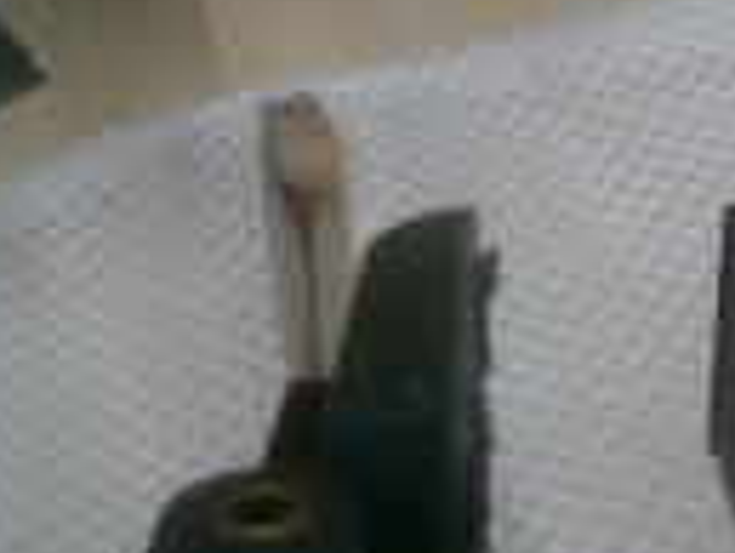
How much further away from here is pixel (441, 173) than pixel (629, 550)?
My estimate is 39 mm.

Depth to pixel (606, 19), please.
About 216 mm from the camera.

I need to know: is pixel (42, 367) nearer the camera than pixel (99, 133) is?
yes

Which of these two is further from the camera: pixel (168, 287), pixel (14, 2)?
Pixel (14, 2), I'd say.

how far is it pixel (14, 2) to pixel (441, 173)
They're about 94 mm apart.

